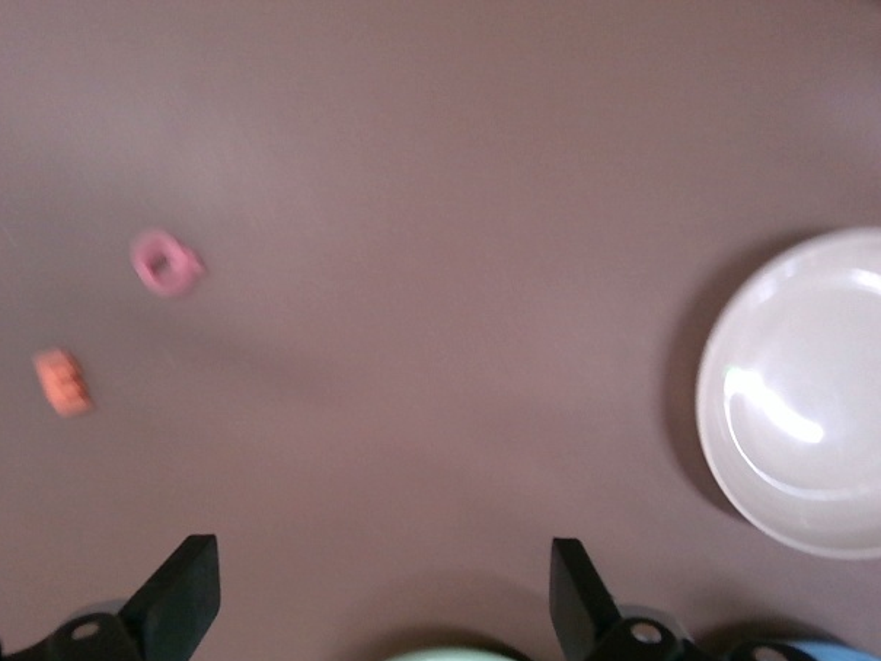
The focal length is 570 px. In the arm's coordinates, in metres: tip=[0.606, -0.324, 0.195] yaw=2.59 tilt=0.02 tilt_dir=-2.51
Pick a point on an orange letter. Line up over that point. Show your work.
Orange letter: at (61, 382)
Spot straight below the gripper: (401, 430)
Error right in the picture ≈ -0.217 m
Error up in the picture ≈ 0.037 m
Picture right, in the arm's axes = (cos(yaw), sin(yaw)) = (cos(2.59), sin(2.59)) = (-0.852, 0.524)
Picture up, in the arm's axes = (-sin(yaw), cos(yaw)) = (-0.524, -0.852)
Move = error right × picture right + error up × picture up = -0.217 × (-0.852, 0.524) + 0.037 × (-0.524, -0.852) = (0.165, -0.145) m
Goal = tip + move = (0.606, -0.324) + (0.165, -0.145) = (0.771, -0.469) m
Length of the move = √(0.165² + (-0.145)²) = 0.220 m
Lined up before moving (within 0.02 m)? 0.220 ≥ 0.02, so no
